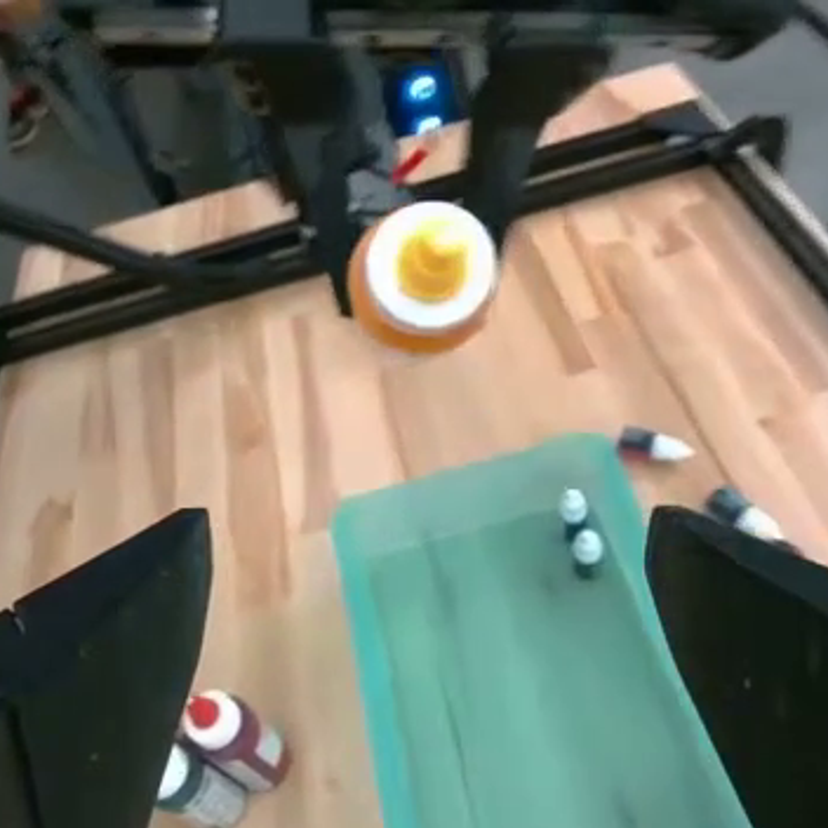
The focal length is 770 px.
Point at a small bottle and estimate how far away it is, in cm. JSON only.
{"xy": [234, 739], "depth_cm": 40.4}
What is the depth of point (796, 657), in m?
0.08
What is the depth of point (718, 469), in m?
0.53
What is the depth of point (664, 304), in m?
0.63
